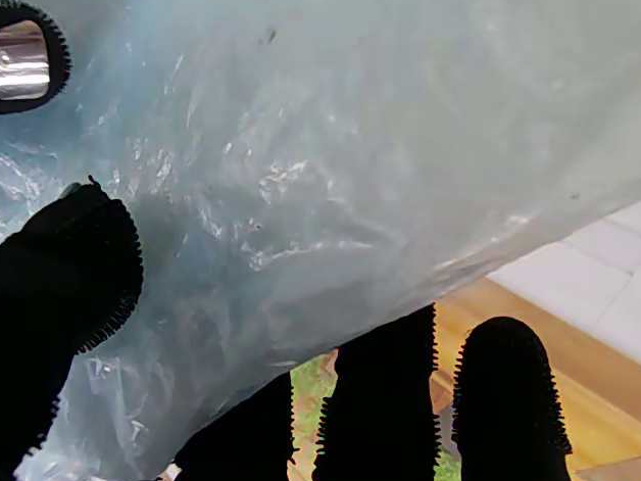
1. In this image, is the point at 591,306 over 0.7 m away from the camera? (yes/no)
no
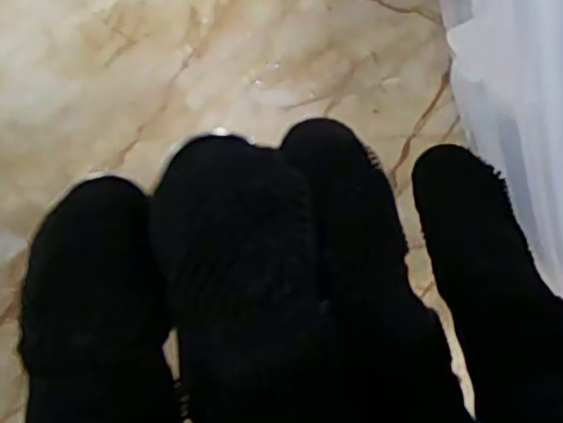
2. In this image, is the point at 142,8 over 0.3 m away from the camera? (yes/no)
no
